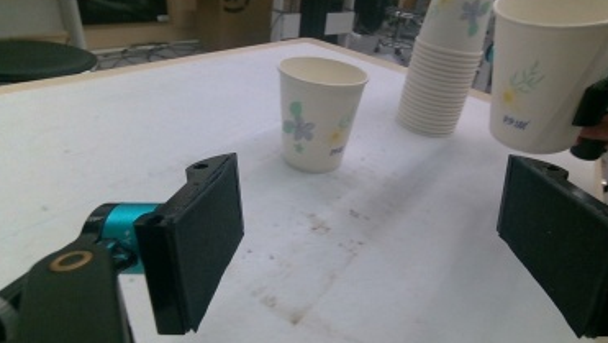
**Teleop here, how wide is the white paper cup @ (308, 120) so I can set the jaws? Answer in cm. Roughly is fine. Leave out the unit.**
6

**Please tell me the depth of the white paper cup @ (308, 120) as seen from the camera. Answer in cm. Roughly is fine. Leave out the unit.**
27

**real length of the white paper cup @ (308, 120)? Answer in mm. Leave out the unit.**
99

